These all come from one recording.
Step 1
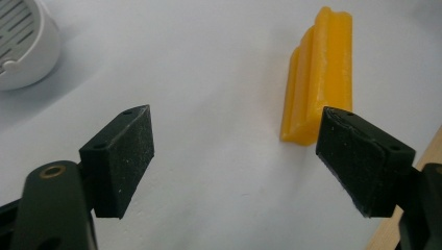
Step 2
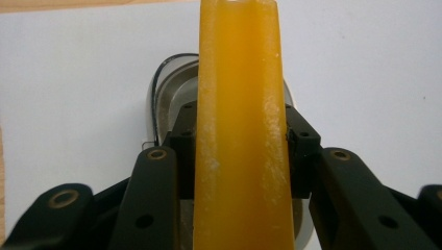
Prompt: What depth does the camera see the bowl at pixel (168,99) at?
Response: Looks like 0.142 meters.

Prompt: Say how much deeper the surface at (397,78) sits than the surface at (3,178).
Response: I'd say 0.080 meters.

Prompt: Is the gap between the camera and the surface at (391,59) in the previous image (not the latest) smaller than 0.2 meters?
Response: nope

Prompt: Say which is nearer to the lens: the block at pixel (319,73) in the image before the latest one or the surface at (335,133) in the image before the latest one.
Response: The surface at (335,133) in the image before the latest one, it seems.

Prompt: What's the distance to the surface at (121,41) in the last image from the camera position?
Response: 0.179 meters from the camera.

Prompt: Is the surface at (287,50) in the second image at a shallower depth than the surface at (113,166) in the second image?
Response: nope

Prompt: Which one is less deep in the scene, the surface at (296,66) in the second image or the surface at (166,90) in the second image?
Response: That would be the surface at (166,90) in the second image.

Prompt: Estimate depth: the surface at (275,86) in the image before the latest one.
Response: Roughly 0.242 meters from the viewpoint.

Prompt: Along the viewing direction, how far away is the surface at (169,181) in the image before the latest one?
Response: About 0.195 meters from the camera.

